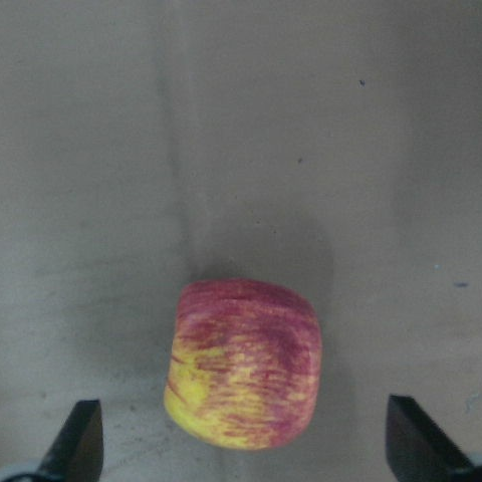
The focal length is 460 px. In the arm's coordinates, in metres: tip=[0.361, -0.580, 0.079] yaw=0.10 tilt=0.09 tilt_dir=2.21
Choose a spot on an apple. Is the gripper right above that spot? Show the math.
Apple: pixel (241, 389)
Spot straight below the gripper: (241, 392)
Offset right in the image ≈ 0.000 m
Offset up in the image ≈ 0.002 m
Image right, in the arm's axes = (cos(yaw), sin(yaw)) = (cos(0.10), sin(0.10)) = (0.995, 0.100)
Image up, in the arm's axes = (-sin(yaw), cos(yaw)) = (-0.100, 0.995)
Move = offset right × image right + offset up × image up = 0.000 × (0.995, 0.100) + 0.002 × (-0.100, 0.995) = (0.000, 0.002) m
Target = tip + move = (0.361, -0.580) + (0.000, 0.002) = (0.361, -0.578) m
Distance to move = √(0.000² + 0.002²) = 0.002 m
Lined up (within 0.02 m)? 0.002 < 0.02, so yes
